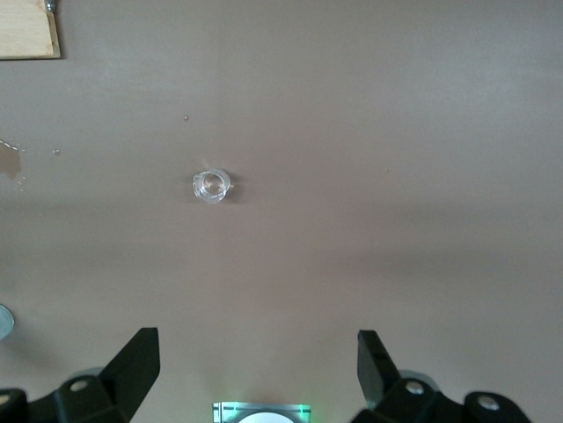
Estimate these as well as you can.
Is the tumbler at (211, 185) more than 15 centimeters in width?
nope
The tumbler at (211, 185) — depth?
roughly 21.9 inches
